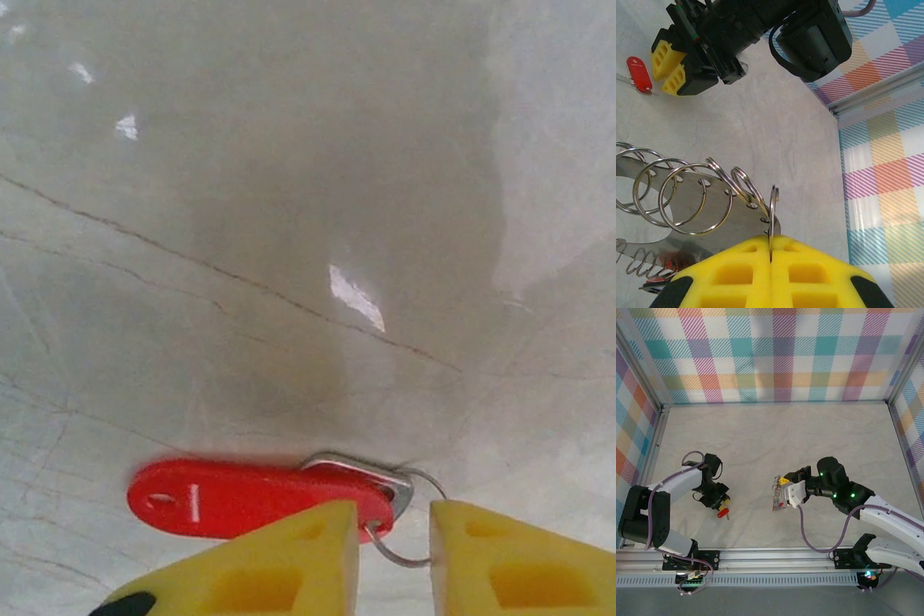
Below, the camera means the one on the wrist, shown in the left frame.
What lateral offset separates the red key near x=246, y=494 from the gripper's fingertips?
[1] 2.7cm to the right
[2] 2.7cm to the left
2
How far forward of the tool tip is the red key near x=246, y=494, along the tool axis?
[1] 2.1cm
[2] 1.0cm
2
